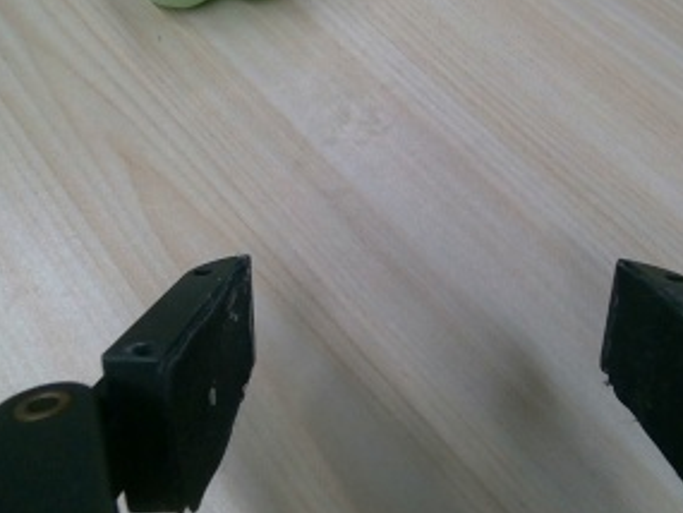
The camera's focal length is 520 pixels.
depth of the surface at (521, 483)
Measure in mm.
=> 111 mm
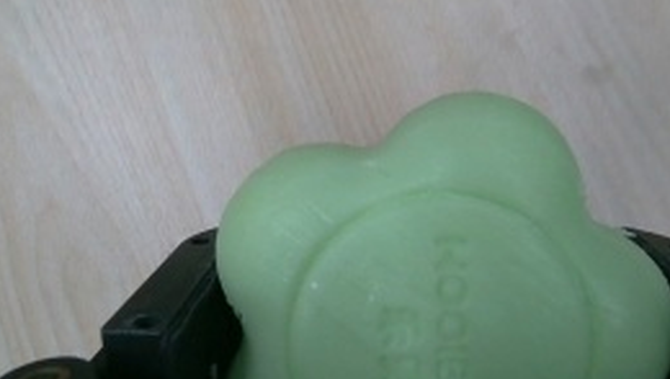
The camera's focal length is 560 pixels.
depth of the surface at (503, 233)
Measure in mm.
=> 61 mm
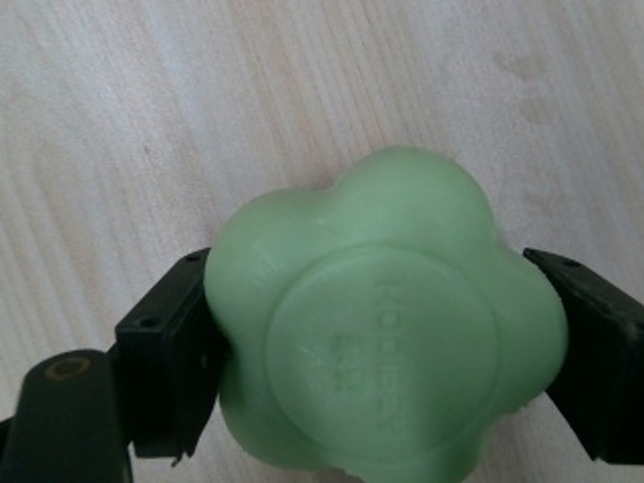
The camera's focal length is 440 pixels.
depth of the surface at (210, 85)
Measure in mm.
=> 105 mm
